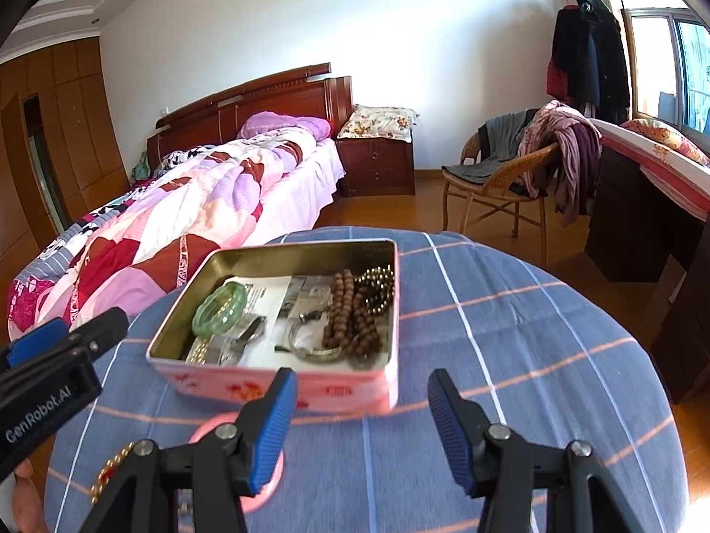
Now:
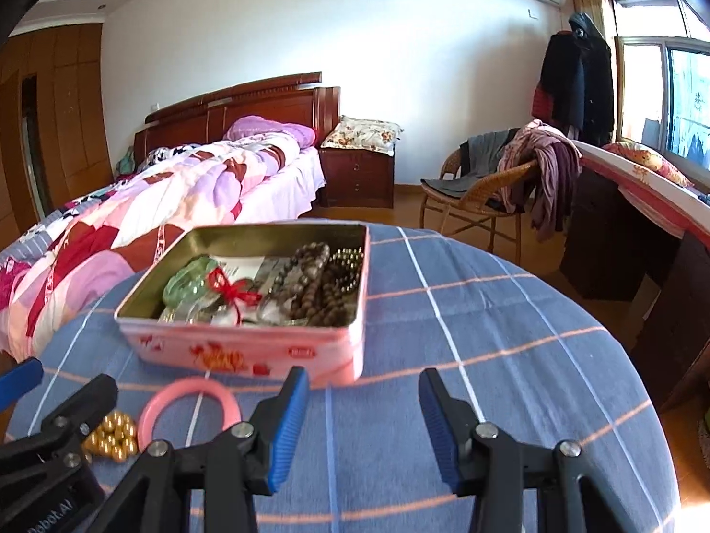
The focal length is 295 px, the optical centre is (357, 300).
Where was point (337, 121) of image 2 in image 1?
[351, 110]
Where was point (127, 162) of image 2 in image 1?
[142, 168]
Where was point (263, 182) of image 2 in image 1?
[282, 179]
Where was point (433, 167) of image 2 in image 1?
[452, 150]
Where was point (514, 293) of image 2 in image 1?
[544, 305]
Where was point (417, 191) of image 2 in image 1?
[438, 175]
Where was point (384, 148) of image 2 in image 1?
[401, 135]
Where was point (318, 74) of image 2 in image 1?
[327, 65]
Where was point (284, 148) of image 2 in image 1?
[300, 143]
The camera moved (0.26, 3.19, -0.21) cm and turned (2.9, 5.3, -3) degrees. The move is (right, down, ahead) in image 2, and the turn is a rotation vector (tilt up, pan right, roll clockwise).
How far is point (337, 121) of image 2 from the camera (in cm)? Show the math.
In image 1: (351, 110)
Lens distortion: too large to triangulate
Depth ≈ 186.1 cm
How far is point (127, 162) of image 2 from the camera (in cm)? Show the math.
In image 1: (142, 168)
Lens distortion: too large to triangulate
Depth ≈ 199.7 cm
